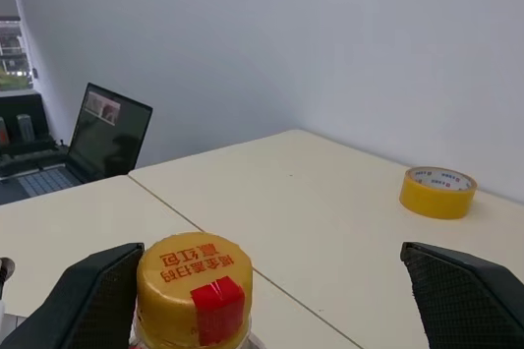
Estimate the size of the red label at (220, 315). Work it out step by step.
True span ≈ 1.3 cm
Edges: (215, 281), (225, 339)
Span in the image = sqrt((225 - 215)^2 + (339 - 281)^2) = 59 px
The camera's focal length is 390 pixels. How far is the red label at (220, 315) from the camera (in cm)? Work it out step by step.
Depth = focal length * true span / span in the image = 390 * 1.3 / 59 = 8.6 cm
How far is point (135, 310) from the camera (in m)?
0.086
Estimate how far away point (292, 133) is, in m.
0.796
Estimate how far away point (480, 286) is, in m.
0.072
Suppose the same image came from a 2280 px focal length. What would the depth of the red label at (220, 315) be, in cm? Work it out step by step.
Depth = focal length * true span / span in the image = 2280 * 1.3 / 59 = 50.2 cm
